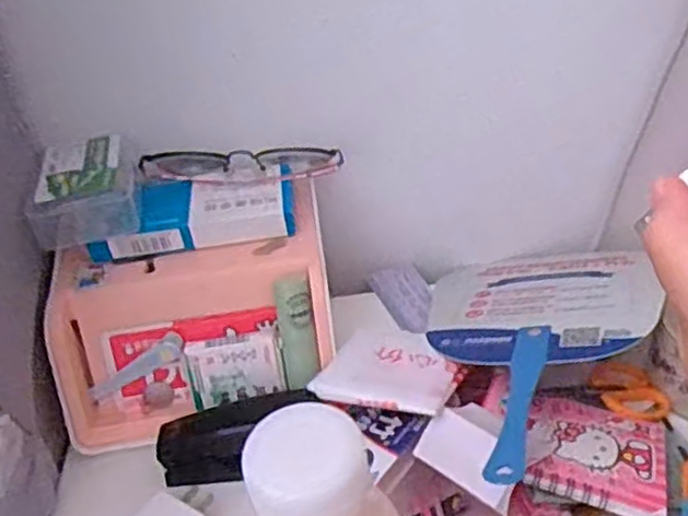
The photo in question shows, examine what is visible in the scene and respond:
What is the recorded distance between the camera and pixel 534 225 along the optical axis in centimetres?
63.8

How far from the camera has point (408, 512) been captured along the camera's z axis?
0.398m

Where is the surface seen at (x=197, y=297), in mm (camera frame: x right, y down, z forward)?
(-92, 25, 467)

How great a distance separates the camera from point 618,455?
0.391 m

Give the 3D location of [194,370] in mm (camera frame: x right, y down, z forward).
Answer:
(-91, 68, 454)

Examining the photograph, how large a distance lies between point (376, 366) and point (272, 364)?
70 mm

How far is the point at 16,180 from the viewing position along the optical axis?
45.1 centimetres

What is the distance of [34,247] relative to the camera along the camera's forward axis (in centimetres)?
45.1

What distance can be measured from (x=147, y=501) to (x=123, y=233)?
0.165m

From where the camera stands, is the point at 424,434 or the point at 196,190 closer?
the point at 424,434

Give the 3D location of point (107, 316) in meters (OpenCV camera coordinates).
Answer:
(-0.147, 0.037, 0.468)

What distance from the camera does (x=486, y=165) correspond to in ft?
2.132

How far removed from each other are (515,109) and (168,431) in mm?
399

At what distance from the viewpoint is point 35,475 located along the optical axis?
0.414 m

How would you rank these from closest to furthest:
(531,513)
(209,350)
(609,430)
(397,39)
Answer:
(531,513)
(609,430)
(209,350)
(397,39)

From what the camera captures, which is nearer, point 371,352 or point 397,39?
point 371,352

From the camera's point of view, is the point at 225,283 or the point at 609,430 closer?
the point at 609,430

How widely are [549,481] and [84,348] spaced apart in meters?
0.291

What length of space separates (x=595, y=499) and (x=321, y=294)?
197 millimetres

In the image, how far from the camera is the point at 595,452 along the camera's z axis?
392 millimetres

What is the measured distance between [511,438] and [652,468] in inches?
3.79

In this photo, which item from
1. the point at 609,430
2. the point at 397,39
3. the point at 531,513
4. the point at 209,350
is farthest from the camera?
the point at 397,39

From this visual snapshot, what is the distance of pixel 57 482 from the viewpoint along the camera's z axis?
43.3 cm
